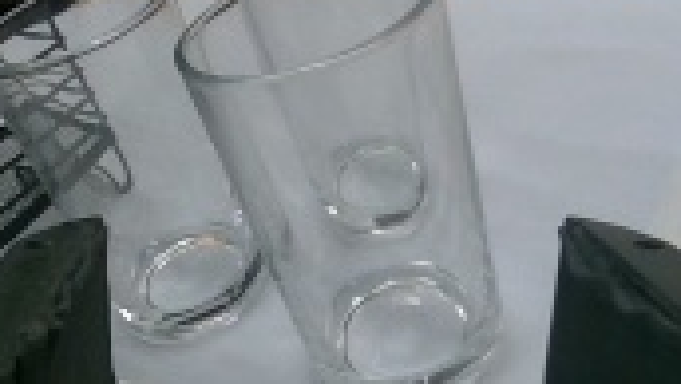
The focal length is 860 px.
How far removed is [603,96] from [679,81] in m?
0.026

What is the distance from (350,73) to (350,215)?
3.6 cm

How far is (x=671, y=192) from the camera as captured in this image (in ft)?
0.926

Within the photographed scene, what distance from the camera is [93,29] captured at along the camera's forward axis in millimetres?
278

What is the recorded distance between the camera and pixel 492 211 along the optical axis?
11.71 inches

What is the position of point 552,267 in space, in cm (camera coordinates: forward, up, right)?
(26.9, -2.3, 6.4)

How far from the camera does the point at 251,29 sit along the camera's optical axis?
22.9 centimetres

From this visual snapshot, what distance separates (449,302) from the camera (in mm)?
223

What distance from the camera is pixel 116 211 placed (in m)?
0.252

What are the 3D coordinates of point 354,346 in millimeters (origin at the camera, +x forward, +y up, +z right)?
(224, -40, 3)

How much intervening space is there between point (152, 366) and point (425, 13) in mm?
159

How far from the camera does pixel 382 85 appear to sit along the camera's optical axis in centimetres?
18.1

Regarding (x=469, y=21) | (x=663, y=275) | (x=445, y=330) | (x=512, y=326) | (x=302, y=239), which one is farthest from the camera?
(x=469, y=21)

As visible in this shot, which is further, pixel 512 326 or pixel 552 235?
pixel 552 235

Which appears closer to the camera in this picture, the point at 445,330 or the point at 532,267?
the point at 445,330

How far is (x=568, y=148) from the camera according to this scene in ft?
1.031

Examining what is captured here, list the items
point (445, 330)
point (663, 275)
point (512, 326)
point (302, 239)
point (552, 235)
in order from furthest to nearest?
point (552, 235) → point (512, 326) → point (445, 330) → point (302, 239) → point (663, 275)

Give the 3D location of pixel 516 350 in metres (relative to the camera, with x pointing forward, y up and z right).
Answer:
(0.246, -0.045, 0.049)

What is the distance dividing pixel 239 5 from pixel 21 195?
0.145 m

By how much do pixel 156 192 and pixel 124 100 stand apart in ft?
0.101

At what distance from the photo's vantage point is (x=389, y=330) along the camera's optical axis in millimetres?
220

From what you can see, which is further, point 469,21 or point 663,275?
point 469,21
